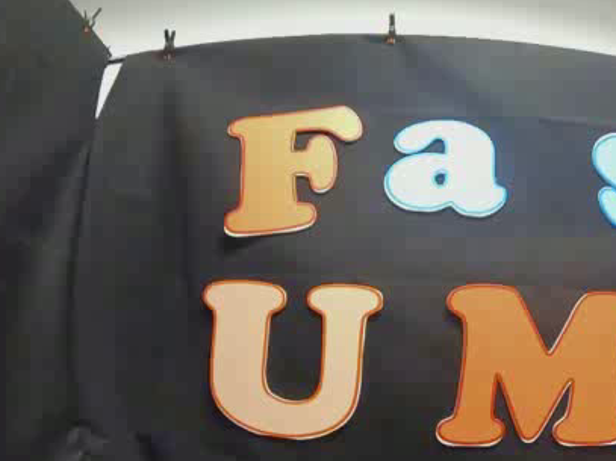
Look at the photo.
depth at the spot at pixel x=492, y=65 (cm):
102.3
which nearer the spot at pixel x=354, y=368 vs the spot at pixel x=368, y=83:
spot at pixel x=354, y=368
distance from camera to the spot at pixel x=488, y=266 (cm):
80.8
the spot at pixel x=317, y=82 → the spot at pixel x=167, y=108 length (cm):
37.5
